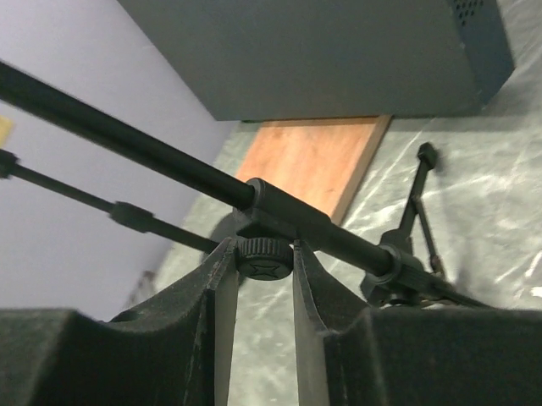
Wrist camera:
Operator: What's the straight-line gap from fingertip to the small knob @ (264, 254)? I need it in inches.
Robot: Approx. 0.7 inches
